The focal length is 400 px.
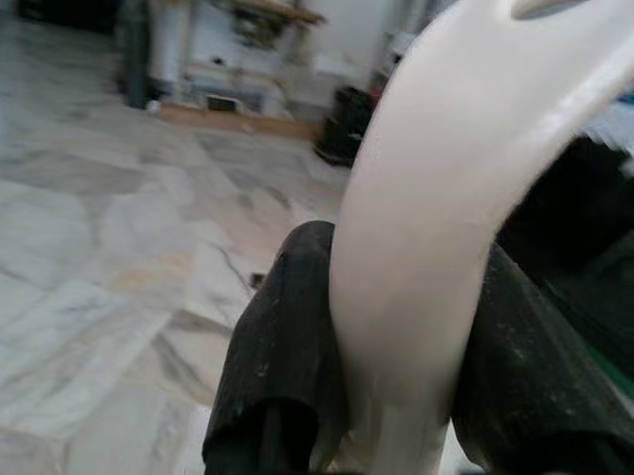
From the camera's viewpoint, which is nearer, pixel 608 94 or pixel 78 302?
pixel 608 94

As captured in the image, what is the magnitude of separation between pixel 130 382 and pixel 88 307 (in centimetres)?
25.3

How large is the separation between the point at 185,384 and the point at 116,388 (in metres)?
0.141

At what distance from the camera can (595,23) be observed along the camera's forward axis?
6.1 centimetres

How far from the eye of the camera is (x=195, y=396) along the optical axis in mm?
880

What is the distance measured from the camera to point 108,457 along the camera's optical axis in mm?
768

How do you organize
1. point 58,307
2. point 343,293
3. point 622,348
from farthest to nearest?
point 58,307 > point 622,348 > point 343,293

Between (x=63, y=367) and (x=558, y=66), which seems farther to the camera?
(x=63, y=367)

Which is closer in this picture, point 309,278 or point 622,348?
point 309,278

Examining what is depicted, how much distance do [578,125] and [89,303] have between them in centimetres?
114.6

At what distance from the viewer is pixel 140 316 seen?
3.345 ft

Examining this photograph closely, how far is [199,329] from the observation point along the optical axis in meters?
1.035

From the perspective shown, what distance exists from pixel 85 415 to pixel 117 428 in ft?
0.237

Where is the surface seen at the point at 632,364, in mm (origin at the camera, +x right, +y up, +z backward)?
(603, -253, -763)

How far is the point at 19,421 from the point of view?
78.4 cm

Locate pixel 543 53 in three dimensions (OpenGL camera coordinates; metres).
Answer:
(0.037, 0.029, -0.065)

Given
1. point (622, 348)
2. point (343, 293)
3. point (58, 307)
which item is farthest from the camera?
point (58, 307)

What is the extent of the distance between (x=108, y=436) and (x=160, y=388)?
127mm

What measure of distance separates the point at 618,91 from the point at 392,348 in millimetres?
63

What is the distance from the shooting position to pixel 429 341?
5.8 cm

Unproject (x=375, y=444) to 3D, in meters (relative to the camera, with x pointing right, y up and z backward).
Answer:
(0.010, -0.035, -0.066)

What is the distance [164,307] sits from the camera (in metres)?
1.067

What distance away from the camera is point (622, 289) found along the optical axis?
0.933 metres
